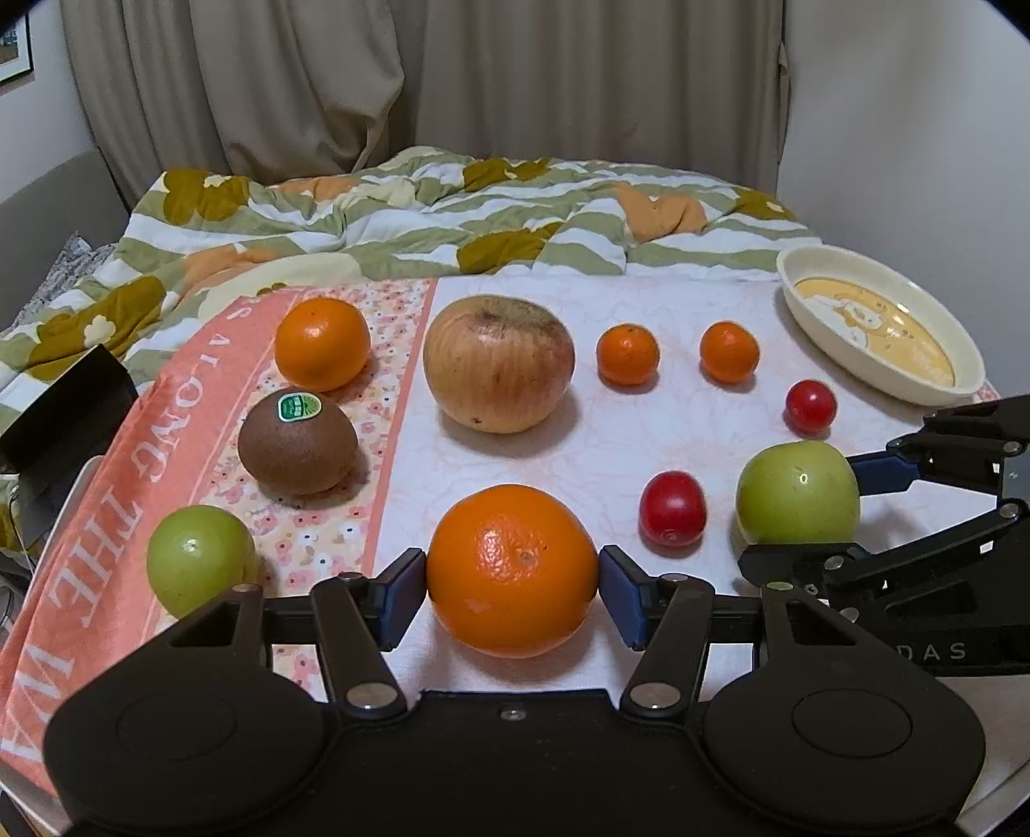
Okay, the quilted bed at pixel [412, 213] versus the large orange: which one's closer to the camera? the large orange
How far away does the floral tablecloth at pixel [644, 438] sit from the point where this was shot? approximately 9.5 inches
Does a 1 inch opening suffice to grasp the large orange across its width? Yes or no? no
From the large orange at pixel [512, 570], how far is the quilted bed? approximately 33.8 inches
